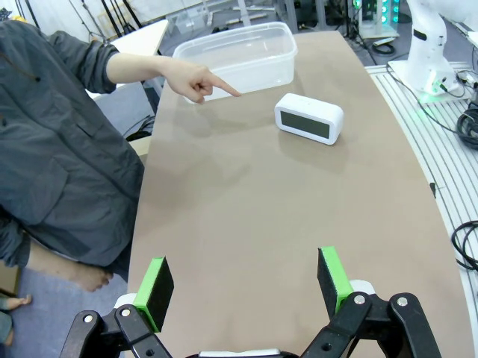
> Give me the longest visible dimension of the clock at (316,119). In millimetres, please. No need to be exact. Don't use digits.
One hundred forty-one millimetres.
